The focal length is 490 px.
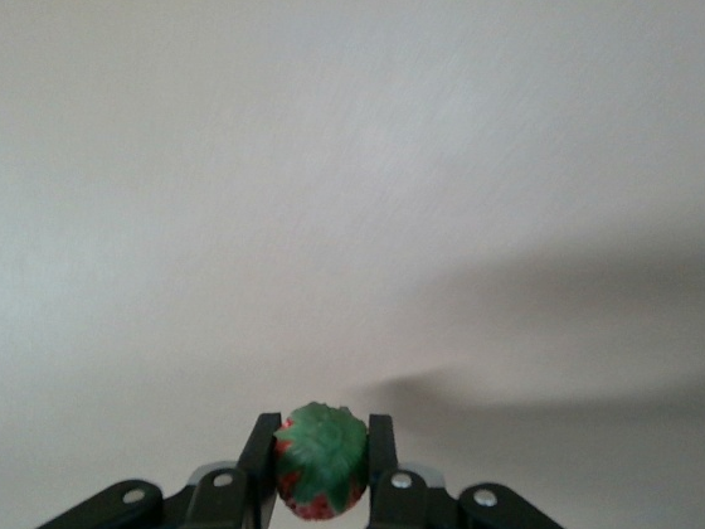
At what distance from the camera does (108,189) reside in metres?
0.244

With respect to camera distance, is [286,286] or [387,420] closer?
[387,420]

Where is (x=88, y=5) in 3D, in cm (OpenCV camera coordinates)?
(-12.7, -12.4, 23.4)

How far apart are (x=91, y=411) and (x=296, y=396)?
13.0 centimetres

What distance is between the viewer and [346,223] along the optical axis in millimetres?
201

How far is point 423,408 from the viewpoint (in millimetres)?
200

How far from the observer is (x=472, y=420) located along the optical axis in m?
0.193

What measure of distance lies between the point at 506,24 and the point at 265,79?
0.098 metres

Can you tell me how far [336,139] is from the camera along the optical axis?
0.198 meters

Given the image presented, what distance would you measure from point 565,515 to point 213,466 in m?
0.160

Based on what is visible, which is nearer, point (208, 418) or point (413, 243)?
point (413, 243)

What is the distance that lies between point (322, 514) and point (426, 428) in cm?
8.0

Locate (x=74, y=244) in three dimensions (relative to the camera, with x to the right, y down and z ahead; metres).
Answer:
(-0.146, -0.010, 0.257)

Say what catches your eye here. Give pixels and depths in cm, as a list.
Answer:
- strawberry (320,461): 13.0 cm

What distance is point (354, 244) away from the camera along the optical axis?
0.661ft

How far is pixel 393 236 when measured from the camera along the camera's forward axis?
195 millimetres

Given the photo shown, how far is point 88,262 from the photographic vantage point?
25.5 centimetres

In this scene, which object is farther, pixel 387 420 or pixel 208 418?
pixel 208 418
